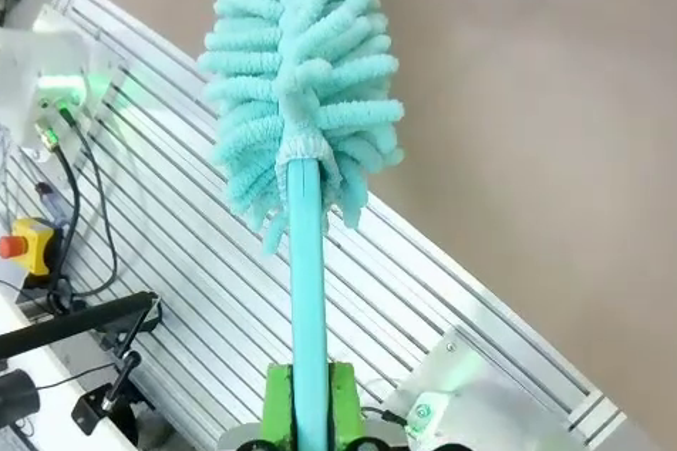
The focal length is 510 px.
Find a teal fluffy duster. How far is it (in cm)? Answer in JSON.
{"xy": [300, 60], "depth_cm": 13.9}
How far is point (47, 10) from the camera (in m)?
0.750
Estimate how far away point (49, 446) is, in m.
0.758
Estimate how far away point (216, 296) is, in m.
0.688
